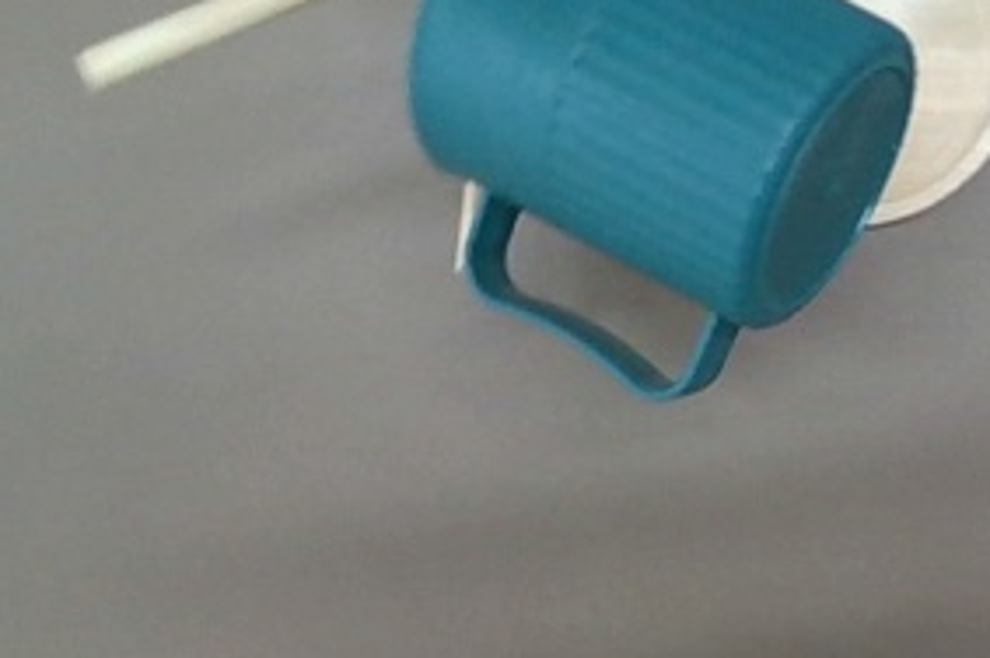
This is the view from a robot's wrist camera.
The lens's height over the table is 22.6 inches.
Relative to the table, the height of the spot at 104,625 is 0.0 inches.
